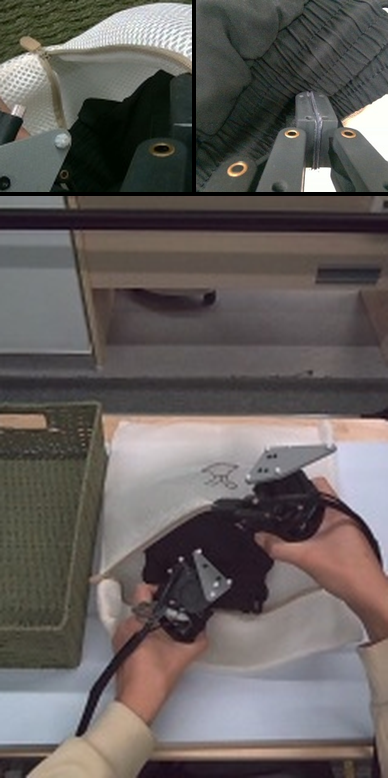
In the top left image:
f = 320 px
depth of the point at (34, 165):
12 centimetres
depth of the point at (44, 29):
28 centimetres
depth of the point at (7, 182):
12 centimetres
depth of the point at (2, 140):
13 centimetres
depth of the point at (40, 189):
12 centimetres
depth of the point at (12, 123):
13 centimetres
